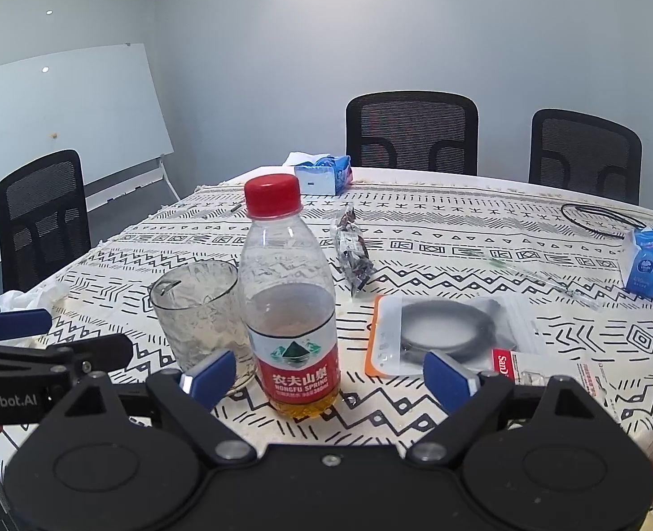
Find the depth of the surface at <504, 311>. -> Around 0.313 meters.
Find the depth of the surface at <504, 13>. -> Around 1.091 meters.
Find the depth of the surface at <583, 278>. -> Around 0.365 meters.
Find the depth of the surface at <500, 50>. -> Around 1.198 meters.
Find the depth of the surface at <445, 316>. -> Around 0.317 meters.
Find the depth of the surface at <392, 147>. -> Around 1.043 meters.
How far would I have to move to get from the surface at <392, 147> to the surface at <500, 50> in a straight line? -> Around 0.895 meters.
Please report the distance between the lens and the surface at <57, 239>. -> Around 0.776 meters.
